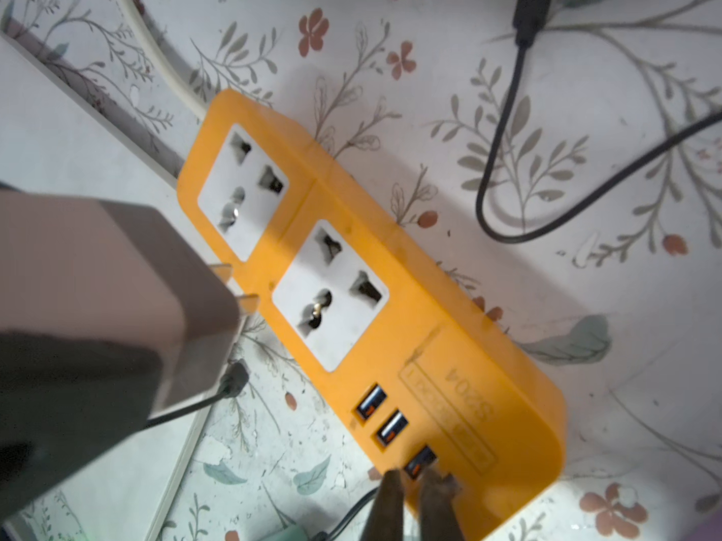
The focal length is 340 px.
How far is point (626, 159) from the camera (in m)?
0.10
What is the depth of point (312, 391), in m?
0.15
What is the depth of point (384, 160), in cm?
13.1
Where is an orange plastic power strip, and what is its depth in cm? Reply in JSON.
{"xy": [481, 407], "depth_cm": 9.1}
